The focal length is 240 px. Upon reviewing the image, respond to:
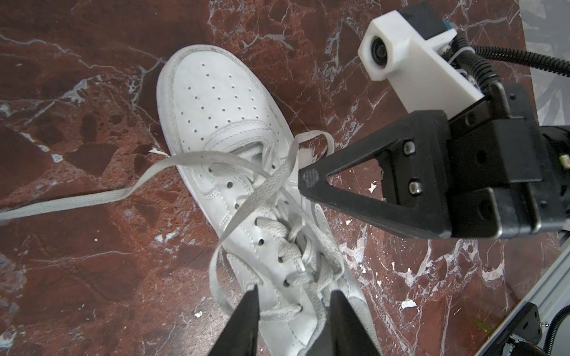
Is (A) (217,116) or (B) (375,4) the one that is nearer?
(A) (217,116)

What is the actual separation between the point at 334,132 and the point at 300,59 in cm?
8.0

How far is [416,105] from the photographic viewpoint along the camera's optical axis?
0.16 metres

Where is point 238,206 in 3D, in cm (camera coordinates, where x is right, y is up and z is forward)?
(-2.9, -1.6, 15.0)

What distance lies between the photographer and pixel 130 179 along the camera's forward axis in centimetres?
19.4

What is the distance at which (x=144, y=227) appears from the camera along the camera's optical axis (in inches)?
7.86

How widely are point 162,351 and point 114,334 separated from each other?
0.04m

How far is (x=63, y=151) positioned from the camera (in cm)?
17.9

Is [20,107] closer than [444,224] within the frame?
No

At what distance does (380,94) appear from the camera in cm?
28.2

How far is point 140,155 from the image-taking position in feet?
0.64

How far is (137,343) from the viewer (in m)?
0.20

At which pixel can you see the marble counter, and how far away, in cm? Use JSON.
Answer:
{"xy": [67, 68], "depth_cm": 17.7}

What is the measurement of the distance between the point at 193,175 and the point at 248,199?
0.147 ft

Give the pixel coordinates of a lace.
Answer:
(199,159)

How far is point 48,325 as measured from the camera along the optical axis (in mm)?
181

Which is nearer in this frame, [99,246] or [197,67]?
[197,67]

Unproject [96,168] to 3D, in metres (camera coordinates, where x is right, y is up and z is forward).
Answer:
(-0.143, 0.007, 0.186)

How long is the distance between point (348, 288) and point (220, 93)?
14.6 centimetres
